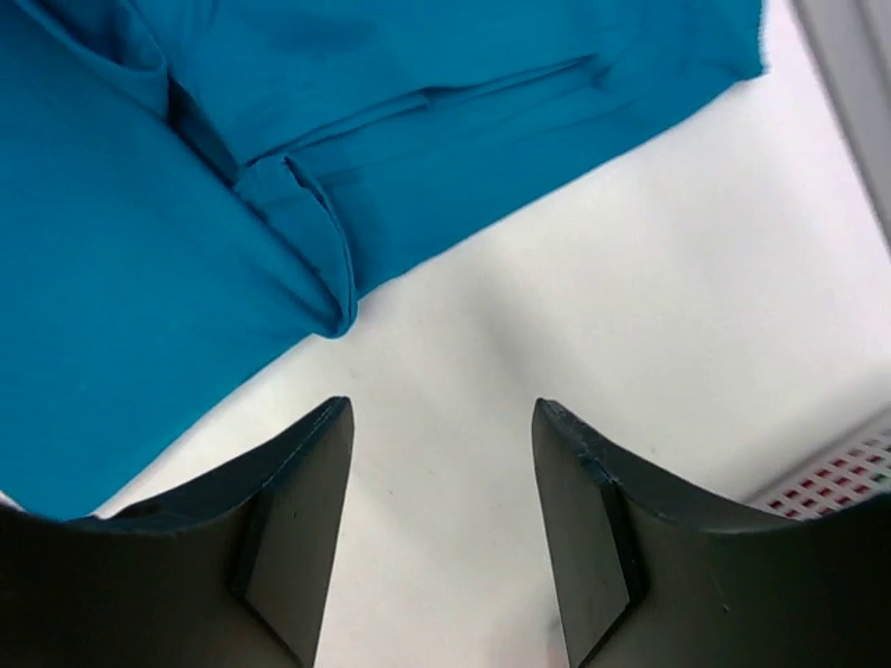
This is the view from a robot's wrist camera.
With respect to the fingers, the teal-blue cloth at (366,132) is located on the left.
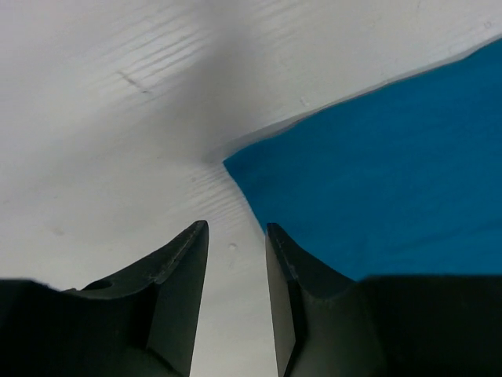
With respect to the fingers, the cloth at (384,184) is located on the right.
